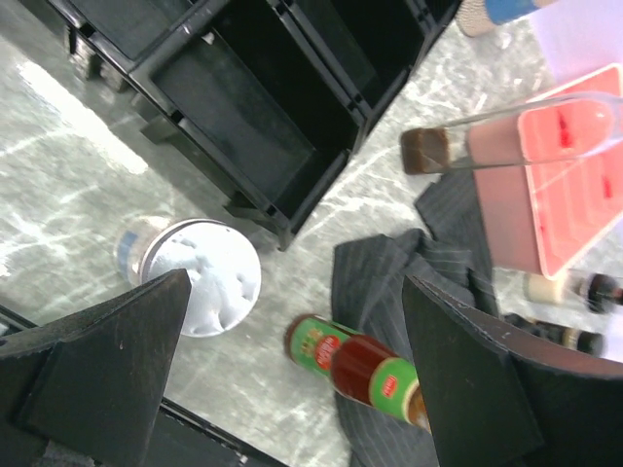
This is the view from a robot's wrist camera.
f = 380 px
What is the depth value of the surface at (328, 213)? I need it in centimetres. 40.2
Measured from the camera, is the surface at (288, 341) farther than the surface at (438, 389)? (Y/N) Y
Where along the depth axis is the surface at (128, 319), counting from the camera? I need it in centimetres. 10.1
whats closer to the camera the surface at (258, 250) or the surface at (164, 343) surface at (164, 343)
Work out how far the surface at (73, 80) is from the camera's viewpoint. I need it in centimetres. 27.5
